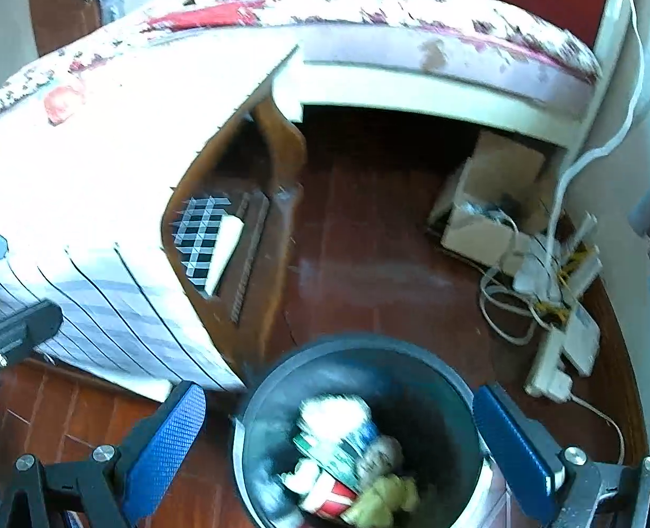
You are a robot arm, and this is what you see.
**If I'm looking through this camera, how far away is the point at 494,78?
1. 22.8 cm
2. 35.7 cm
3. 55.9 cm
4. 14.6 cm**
3

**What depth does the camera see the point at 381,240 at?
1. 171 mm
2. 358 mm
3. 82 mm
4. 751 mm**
4

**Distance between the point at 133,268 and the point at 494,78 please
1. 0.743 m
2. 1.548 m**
1

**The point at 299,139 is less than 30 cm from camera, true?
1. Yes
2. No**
2

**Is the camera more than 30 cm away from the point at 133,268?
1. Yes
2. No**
2

